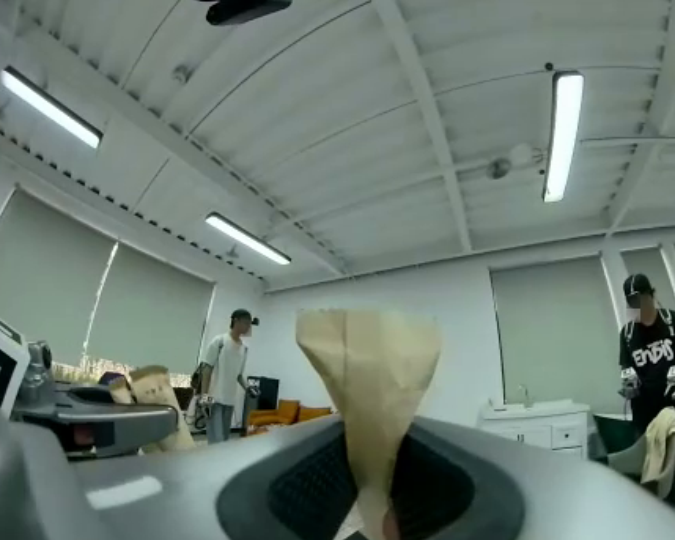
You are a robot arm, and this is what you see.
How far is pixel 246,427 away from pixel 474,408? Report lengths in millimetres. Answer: 3182 millimetres
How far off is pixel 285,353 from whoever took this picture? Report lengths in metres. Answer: 3.821 metres
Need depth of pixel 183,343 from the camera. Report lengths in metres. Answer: 3.342 metres
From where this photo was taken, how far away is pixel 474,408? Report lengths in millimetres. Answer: 2026 millimetres
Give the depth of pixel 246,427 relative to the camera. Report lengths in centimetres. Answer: 307.2 centimetres
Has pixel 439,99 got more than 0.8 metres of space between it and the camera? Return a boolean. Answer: true
